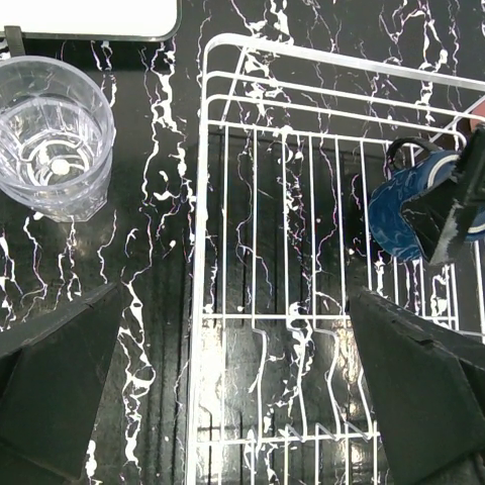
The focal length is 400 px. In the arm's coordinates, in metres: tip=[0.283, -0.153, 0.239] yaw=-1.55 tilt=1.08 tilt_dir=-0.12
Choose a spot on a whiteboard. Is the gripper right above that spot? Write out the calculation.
Whiteboard: pixel (115, 19)
Going straight down, the gripper lands at: (176, 313)
Offset right in the image ≈ -0.071 m
Offset up in the image ≈ 0.267 m
Image right, in the arm's axes = (cos(yaw), sin(yaw)) = (cos(-1.55), sin(-1.55)) = (0.021, -1.000)
Image up, in the arm's axes = (-sin(yaw), cos(yaw)) = (1.000, 0.021)
Move = offset right · image right + offset up · image up = -0.071 · (0.021, -1.000) + 0.267 · (1.000, 0.021) = (0.266, 0.077) m
Target = tip + move = (0.283, -0.153) + (0.266, 0.077) = (0.549, -0.076) m
Length of the move = √(0.266² + 0.077²) = 0.277 m
Lined up (within 0.02 m)? 0.277 ≥ 0.02, so no
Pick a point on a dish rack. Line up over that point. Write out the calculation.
Dish rack: pixel (293, 146)
Going straight down, the gripper lands at: (176, 313)
Offset right in the image ≈ 0.118 m
Offset up in the image ≈ 0.180 m
Image right, in the arm's axes = (cos(yaw), sin(yaw)) = (cos(-1.55), sin(-1.55)) = (0.021, -1.000)
Image up, in the arm's axes = (-sin(yaw), cos(yaw)) = (1.000, 0.021)
Move = offset right · image right + offset up · image up = 0.118 · (0.021, -1.000) + 0.180 · (1.000, 0.021) = (0.182, -0.114) m
Target = tip + move = (0.283, -0.153) + (0.182, -0.114) = (0.465, -0.267) m
Length of the move = √(0.182² + (-0.114)²) = 0.215 m
Lined up before moving (within 0.02 m)? 0.215 ≥ 0.02, so no
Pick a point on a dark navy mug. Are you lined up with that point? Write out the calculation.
Dark navy mug: pixel (394, 234)
Going straight down, the gripper lands at: (176, 313)
Offset right in the image ≈ 0.199 m
Offset up in the image ≈ 0.075 m
Image right, in the arm's axes = (cos(yaw), sin(yaw)) = (cos(-1.55), sin(-1.55)) = (0.021, -1.000)
Image up, in the arm's axes = (-sin(yaw), cos(yaw)) = (1.000, 0.021)
Move = offset right · image right + offset up · image up = 0.199 · (0.021, -1.000) + 0.075 · (1.000, 0.021) = (0.079, -0.197) m
Target = tip + move = (0.283, -0.153) + (0.079, -0.197) = (0.362, -0.350) m
Length of the move = √(0.079² + (-0.197)²) = 0.212 m
Lined up (within 0.02 m)? 0.212 ≥ 0.02, so no
